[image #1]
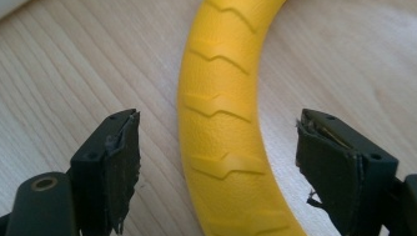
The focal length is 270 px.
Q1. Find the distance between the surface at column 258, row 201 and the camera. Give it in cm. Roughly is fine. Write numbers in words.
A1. Eleven centimetres

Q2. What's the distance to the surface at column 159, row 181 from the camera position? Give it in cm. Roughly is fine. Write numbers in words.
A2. Fifteen centimetres

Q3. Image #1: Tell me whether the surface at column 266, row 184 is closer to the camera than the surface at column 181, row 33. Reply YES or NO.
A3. YES

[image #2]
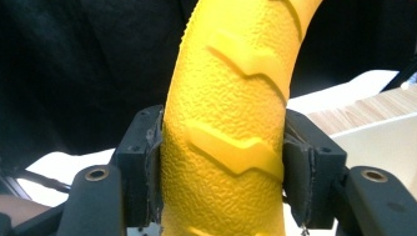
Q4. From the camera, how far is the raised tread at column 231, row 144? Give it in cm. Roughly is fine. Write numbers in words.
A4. Seven centimetres

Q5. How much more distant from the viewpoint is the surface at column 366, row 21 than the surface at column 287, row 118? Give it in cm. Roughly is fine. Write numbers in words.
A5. One hundred thirteen centimetres

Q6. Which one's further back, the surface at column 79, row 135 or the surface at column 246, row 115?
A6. The surface at column 79, row 135

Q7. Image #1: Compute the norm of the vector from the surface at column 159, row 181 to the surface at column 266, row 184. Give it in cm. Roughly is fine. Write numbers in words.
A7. Six centimetres

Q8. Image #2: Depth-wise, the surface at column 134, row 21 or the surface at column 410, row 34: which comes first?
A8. The surface at column 134, row 21

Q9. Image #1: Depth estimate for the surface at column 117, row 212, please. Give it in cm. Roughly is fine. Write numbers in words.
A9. Eight centimetres

